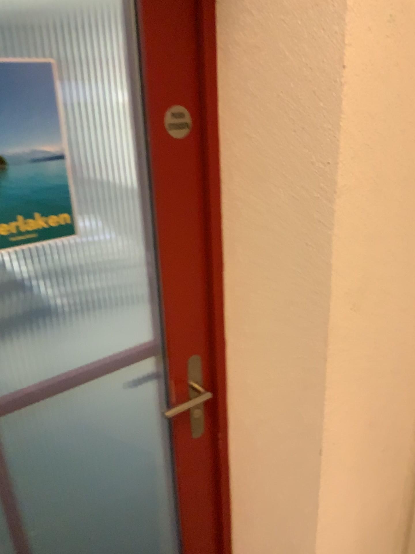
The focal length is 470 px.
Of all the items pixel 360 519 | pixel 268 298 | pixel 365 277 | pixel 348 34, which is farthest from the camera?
pixel 360 519

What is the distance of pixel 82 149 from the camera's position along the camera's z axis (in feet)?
6.39

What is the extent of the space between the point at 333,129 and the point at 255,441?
2.42 ft

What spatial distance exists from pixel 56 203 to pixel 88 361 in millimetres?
1649

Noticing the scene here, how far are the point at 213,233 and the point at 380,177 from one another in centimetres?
36

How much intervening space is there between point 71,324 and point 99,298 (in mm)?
224

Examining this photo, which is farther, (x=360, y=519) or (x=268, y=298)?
(x=360, y=519)

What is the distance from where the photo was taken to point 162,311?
3.32ft

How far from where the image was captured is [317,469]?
93 cm

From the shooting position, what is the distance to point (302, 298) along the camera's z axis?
2.78 ft

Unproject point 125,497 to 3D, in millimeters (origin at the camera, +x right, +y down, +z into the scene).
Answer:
(-195, 543, 1116)

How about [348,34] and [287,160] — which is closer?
[348,34]

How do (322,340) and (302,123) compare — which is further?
(322,340)

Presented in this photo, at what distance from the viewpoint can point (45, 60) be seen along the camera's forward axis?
763mm

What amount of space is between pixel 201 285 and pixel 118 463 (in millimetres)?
473

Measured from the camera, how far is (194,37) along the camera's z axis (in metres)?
0.87

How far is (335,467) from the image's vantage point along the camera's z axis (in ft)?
3.20

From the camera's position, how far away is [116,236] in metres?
2.07

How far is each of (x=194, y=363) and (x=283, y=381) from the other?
0.24 metres

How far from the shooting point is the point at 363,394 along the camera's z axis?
3.17 feet

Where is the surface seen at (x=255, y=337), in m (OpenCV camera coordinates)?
(0.10, 0.14, 1.00)

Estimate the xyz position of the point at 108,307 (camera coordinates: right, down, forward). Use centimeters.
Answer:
(-47, 17, 222)

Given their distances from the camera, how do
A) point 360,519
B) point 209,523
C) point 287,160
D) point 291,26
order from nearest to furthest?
point 291,26, point 287,160, point 360,519, point 209,523
